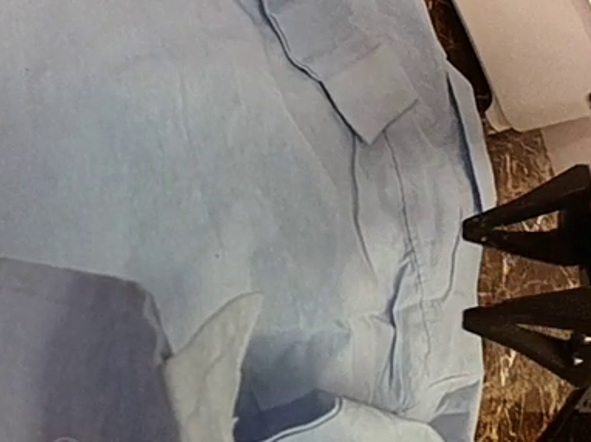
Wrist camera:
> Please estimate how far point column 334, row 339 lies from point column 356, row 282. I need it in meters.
0.046
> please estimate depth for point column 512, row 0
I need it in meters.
0.486
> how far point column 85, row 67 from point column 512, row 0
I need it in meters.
0.428
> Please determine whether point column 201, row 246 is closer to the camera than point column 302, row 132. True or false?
True
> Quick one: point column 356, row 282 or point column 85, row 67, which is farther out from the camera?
point column 356, row 282
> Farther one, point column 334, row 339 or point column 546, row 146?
point column 546, row 146
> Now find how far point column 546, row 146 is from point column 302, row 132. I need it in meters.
0.543
